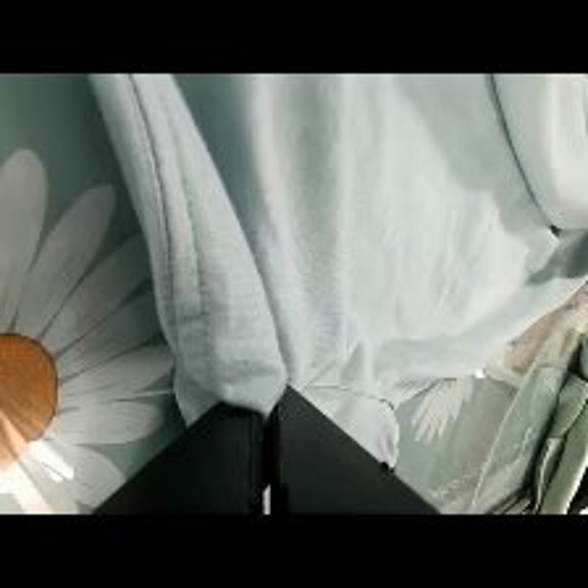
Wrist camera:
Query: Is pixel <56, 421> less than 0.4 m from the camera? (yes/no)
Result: yes
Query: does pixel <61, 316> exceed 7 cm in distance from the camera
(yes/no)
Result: yes
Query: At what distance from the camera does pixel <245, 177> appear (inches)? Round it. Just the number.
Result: 7
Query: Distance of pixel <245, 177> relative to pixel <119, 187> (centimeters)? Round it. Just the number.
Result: 4
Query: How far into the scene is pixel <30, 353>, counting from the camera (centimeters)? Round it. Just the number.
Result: 15
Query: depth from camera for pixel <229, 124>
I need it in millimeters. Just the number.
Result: 175
